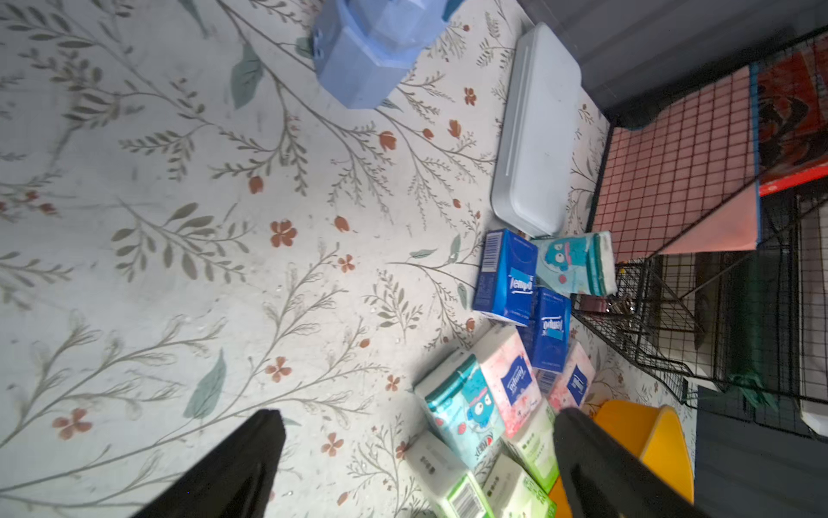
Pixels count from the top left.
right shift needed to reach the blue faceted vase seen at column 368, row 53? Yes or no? no
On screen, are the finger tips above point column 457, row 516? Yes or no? yes
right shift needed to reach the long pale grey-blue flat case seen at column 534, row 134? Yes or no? yes
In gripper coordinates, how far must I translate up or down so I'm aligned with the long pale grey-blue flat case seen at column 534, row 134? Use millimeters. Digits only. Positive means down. -62
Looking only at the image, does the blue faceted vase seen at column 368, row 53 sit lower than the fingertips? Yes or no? no
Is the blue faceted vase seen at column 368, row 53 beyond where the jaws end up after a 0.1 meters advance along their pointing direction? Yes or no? yes
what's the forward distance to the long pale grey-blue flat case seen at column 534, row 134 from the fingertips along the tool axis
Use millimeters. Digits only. 242
